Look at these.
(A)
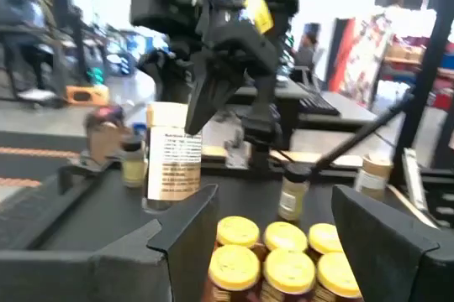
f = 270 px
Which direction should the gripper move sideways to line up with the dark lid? Right
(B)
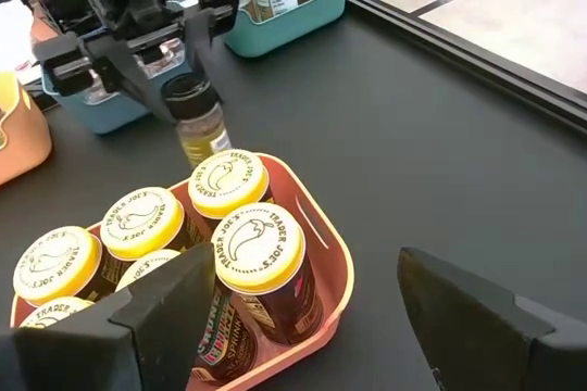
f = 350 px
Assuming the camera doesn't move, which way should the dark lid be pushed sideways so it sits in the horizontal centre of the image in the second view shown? Right
